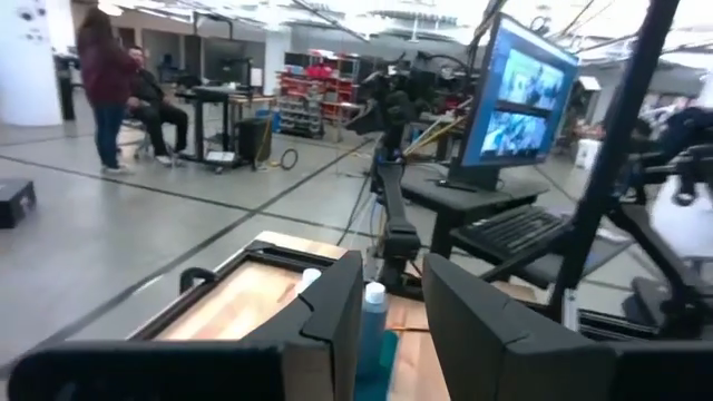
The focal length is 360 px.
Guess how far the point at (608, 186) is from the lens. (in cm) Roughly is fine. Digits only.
65
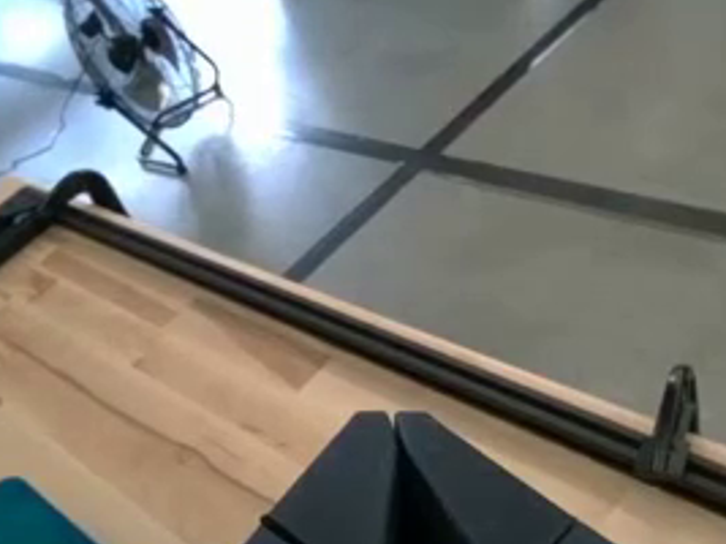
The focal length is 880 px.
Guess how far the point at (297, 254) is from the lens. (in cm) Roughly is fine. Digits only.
225
